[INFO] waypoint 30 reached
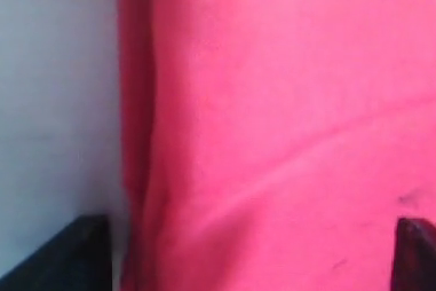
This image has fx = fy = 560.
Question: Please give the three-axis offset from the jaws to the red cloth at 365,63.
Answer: The move is 29 millimeters right, 31 millimeters up and 41 millimeters forward.

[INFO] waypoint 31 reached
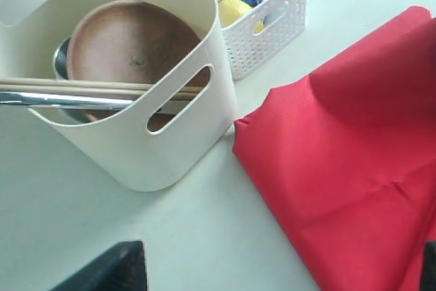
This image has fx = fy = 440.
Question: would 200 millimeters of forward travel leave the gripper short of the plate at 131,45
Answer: Yes

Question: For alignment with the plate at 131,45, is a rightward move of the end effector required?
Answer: No

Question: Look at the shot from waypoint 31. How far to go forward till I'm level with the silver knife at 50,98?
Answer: Estimated 237 millimeters.

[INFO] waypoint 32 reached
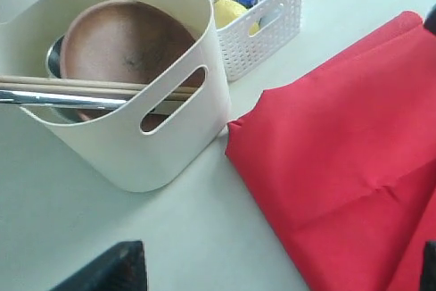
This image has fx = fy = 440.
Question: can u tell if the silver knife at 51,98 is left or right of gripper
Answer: left

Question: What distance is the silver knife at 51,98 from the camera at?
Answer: About 344 millimeters.

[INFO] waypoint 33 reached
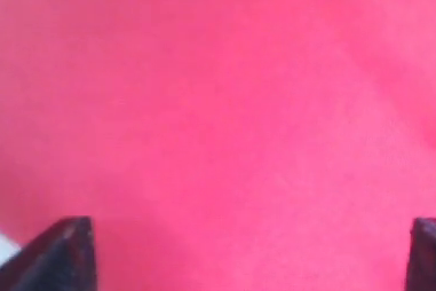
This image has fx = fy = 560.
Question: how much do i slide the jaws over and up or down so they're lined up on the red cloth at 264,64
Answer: The offset is 2 millimeters right and 30 millimeters up.

